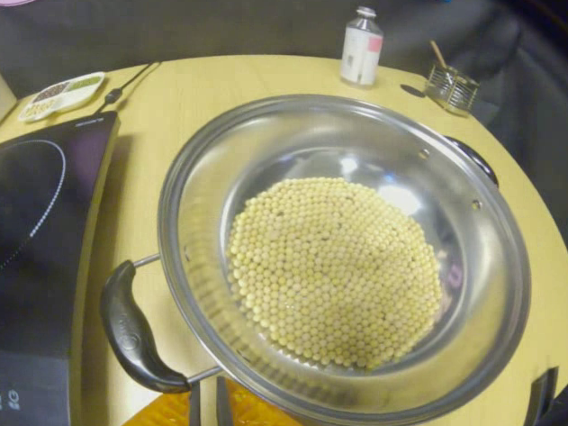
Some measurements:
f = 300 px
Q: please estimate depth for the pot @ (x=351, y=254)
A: 23.2 cm
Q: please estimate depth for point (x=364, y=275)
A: 22.2 cm
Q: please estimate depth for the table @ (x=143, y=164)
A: 28.0 cm
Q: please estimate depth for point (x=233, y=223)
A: 22.9 cm
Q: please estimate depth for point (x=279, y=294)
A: 20.0 cm
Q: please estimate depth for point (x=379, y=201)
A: 27.3 cm
